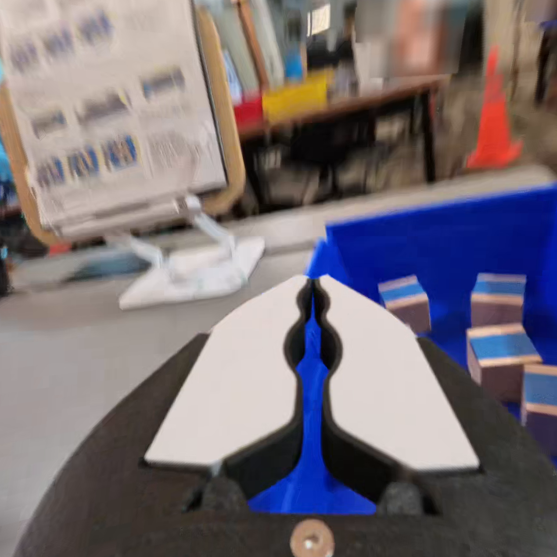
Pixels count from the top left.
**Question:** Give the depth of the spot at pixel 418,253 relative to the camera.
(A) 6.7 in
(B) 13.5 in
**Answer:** (B) 13.5 in

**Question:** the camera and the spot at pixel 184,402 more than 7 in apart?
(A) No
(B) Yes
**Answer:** (A) No

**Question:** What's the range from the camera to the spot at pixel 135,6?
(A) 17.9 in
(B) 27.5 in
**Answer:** (A) 17.9 in

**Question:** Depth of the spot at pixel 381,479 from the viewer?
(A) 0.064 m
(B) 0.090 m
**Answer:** (A) 0.064 m

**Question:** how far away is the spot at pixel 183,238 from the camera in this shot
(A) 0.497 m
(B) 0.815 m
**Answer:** (B) 0.815 m

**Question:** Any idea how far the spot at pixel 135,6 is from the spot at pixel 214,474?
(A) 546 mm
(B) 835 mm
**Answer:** (A) 546 mm

